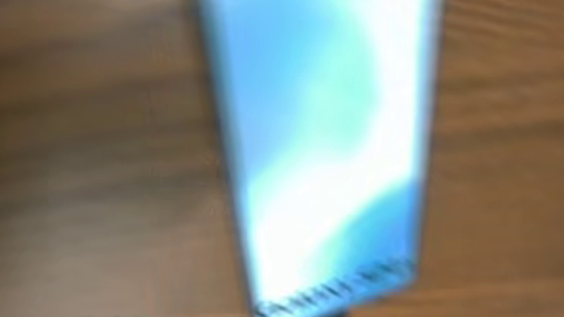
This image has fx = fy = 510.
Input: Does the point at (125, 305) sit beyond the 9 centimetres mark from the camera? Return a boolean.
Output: true
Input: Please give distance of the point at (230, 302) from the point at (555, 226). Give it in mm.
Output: 176 millimetres
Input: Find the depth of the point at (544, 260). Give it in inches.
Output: Somewhere near 11.0 inches.
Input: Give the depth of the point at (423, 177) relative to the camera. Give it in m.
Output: It's roughly 0.212 metres from the lens.
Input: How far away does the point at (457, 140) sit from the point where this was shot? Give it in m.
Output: 0.210 metres or so.
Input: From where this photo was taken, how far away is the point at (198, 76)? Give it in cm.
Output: Its depth is about 15.4 centimetres.
